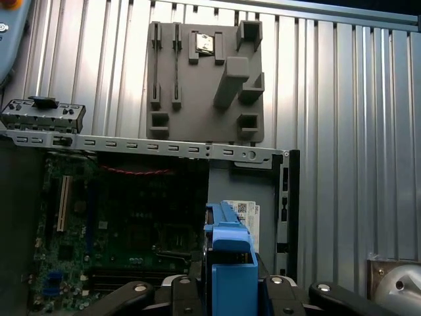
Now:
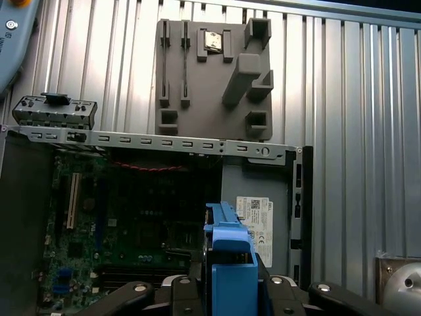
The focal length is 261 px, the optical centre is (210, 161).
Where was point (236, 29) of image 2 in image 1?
[228, 31]
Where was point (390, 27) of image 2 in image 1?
[383, 29]
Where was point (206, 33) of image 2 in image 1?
[198, 35]
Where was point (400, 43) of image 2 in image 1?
[393, 45]
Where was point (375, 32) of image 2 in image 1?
[368, 34]
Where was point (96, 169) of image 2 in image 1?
[87, 172]
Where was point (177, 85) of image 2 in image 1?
[168, 87]
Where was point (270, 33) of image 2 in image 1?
[261, 35]
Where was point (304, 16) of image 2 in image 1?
[296, 18]
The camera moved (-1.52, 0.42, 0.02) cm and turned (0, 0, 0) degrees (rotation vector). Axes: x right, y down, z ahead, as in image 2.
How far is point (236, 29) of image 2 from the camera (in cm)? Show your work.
Same point in image 1: (228, 31)
Lens distortion: small
Corrected for the turn = (228, 31) rotated by (0, 0, 0) degrees = (228, 31)
Disparity in x = 228 - 236 = -8 px, too small to triangulate
Depth ≈ 47.9 cm
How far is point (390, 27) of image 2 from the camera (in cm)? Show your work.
Same point in image 1: (383, 29)
Lens distortion: small
Corrected for the turn = (383, 29) rotated by (0, 0, 0) degrees = (383, 29)
Disparity in x = 383 - 390 = -7 px, too small to triangulate
Depth ≈ 52.8 cm
